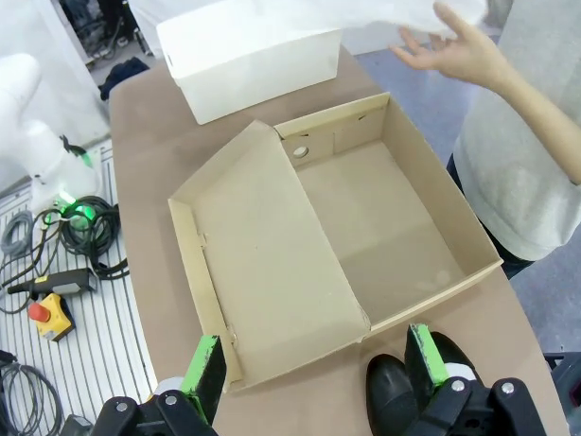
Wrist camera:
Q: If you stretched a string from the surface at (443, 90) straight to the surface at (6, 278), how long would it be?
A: about 229.1 centimeters
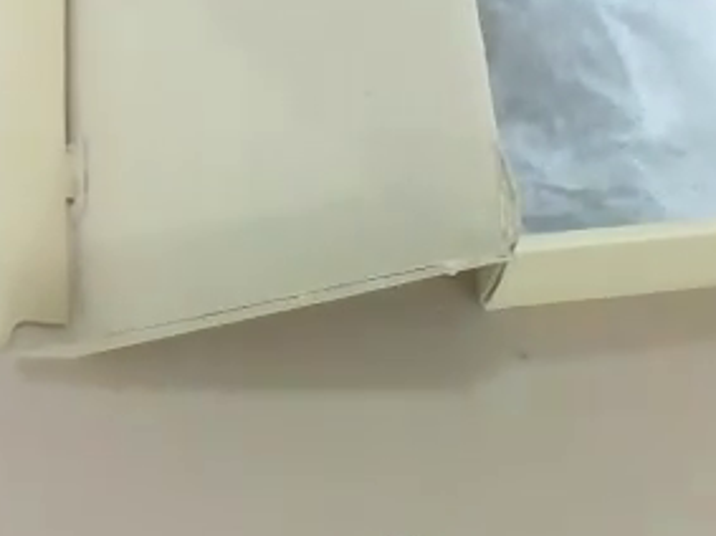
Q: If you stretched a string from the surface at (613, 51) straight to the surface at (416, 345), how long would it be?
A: about 13.6 centimeters
